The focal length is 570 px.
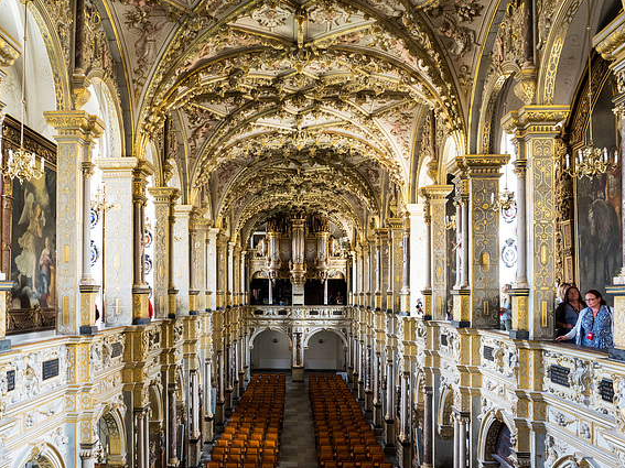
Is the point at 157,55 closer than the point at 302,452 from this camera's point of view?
Yes

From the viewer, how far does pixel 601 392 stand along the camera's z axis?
6.48 metres

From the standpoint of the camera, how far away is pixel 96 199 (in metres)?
10.3

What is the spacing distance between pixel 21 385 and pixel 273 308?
3293cm

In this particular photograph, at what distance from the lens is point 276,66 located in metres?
14.9

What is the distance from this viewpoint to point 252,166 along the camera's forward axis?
25.4 meters

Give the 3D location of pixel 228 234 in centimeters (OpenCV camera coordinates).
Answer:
(-452, 0, 3066)

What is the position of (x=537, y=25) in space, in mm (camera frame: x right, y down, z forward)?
(3349, -3104, 8651)

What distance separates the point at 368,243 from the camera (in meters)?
29.7

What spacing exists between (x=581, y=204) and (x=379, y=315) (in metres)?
13.1

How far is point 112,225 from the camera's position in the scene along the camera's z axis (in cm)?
1177

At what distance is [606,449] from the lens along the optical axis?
6.45 m

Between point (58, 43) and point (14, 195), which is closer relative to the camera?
point (58, 43)

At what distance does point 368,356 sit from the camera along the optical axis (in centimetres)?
2938

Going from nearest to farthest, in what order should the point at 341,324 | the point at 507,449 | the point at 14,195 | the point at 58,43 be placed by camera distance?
1. the point at 58,43
2. the point at 14,195
3. the point at 507,449
4. the point at 341,324

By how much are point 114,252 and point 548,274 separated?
829cm

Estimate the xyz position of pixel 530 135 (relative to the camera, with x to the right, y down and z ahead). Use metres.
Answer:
(3.26, -1.46, 8.64)

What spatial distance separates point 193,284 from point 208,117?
5328 mm

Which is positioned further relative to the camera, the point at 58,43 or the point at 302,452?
the point at 302,452

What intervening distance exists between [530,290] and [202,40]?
26.3 ft

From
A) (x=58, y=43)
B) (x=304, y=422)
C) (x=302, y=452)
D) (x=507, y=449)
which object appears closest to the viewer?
(x=58, y=43)

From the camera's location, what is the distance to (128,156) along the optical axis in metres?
11.6

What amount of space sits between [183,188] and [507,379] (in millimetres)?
11830
